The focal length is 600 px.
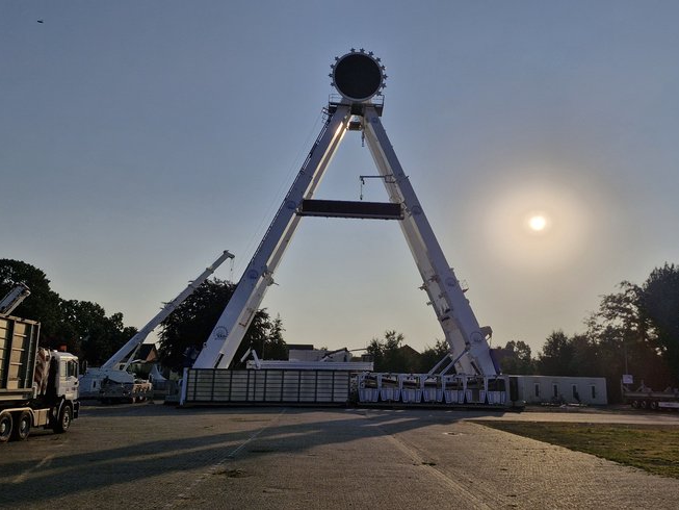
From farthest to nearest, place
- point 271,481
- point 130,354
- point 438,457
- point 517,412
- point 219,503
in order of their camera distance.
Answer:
point 130,354 → point 517,412 → point 438,457 → point 271,481 → point 219,503

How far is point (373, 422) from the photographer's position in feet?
88.2

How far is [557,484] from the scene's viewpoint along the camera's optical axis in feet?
36.1

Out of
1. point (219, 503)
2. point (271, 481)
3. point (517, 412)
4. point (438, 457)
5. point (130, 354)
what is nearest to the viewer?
point (219, 503)

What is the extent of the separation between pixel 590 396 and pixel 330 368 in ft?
96.4

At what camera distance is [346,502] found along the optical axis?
29.9 feet

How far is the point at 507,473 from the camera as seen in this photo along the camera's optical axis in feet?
40.5

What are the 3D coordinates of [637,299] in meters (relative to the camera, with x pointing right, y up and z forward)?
(38.88, -5.75, 75.24)

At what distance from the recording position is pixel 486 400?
40.6 m

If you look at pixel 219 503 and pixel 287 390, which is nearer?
pixel 219 503

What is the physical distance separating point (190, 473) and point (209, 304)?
55106mm

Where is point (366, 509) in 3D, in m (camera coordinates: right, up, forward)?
(0.40, -3.67, 8.60)

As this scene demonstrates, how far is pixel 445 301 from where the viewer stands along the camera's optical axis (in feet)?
148

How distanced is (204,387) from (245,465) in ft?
89.7

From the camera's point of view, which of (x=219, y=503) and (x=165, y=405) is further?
(x=165, y=405)

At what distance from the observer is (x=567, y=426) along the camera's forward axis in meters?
26.1

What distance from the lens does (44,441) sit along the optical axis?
1793 cm

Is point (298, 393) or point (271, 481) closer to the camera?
point (271, 481)

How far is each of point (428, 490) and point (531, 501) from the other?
1723 mm

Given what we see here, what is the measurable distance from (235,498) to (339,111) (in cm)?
4139

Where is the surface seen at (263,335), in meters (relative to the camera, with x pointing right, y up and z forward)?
(-8.80, -9.41, 70.62)

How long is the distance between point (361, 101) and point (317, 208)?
930 centimetres

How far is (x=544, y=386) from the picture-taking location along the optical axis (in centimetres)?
5645
